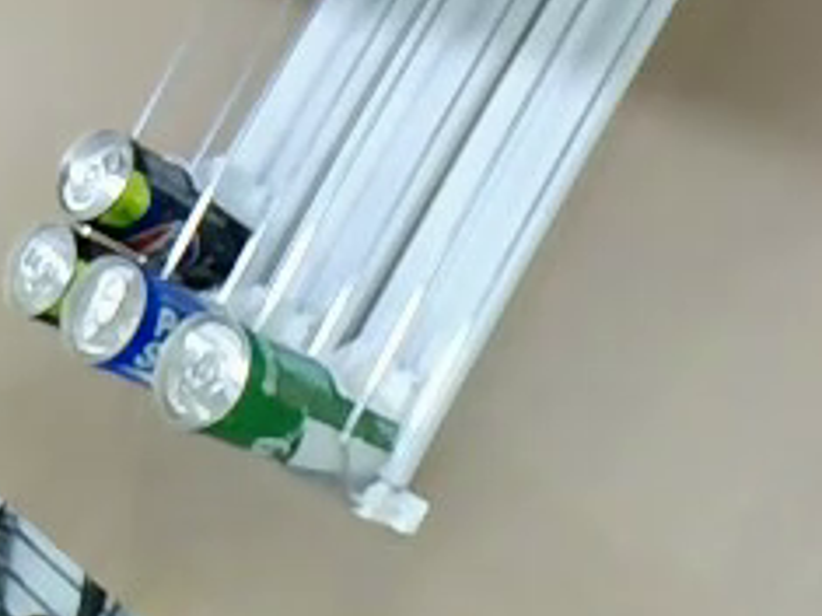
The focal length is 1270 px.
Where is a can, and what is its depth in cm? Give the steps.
Location: (120, 313)
Edge pixels: (102, 365), (150, 276)
Span in pixels = √((150 - 102)² + (365 - 276)²) = 101 px
Actual span ≈ 4.6 cm
Distance from the camera = focal length · actual span / span in pixels = 1270 · 4.6 / 101 = 57.8 cm
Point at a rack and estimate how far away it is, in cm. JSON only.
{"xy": [400, 141], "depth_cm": 68.0}
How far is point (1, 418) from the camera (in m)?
0.786
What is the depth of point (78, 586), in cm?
91.0
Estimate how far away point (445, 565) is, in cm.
62.5
